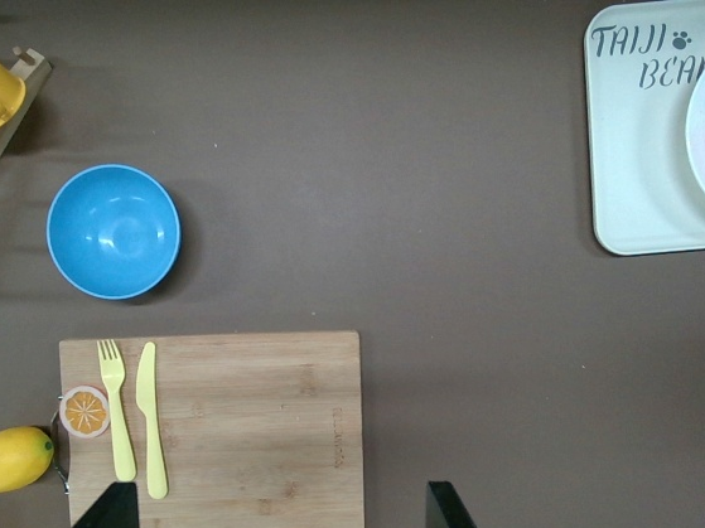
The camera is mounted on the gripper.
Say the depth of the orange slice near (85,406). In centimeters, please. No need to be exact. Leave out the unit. 53
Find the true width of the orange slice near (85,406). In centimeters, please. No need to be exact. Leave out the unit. 5
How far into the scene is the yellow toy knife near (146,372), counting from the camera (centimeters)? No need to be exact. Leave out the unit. 53
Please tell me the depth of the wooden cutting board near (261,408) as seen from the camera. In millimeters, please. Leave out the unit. 535
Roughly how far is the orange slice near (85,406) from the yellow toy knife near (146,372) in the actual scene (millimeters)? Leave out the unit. 78
